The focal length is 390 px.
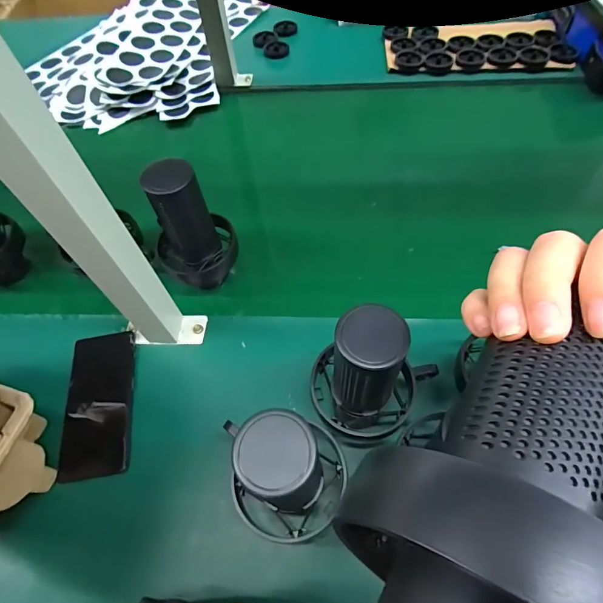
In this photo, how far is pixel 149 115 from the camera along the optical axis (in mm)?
719

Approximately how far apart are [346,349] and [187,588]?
0.925ft

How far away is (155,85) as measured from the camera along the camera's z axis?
716mm

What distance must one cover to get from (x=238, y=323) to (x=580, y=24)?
0.815 metres

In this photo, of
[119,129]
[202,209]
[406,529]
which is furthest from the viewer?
[119,129]

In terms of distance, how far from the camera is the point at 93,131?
2.364 feet

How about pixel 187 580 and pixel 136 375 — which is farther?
pixel 136 375

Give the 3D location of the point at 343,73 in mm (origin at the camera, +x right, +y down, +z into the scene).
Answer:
(84, -453, 779)

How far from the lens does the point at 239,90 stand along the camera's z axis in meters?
0.752

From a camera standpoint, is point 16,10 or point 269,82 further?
point 16,10

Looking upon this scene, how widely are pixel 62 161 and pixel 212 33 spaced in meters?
0.531

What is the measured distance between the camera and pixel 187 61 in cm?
76.9

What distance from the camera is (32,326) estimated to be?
0.524 metres

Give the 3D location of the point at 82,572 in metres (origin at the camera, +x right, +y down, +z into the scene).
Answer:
(-0.213, 0.264, 0.382)

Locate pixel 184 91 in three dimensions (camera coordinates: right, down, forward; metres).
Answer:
(-0.218, -0.392, 0.732)

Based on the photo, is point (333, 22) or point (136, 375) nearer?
point (136, 375)

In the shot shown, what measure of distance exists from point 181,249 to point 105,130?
1.403 feet

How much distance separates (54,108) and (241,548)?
80.7cm

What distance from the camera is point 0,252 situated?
1.641 ft

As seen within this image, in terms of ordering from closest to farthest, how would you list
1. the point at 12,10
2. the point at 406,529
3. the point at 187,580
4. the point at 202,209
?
1. the point at 406,529
2. the point at 187,580
3. the point at 202,209
4. the point at 12,10

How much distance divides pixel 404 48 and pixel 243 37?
0.333 metres

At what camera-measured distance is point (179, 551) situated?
0.381 m

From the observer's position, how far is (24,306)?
592 mm
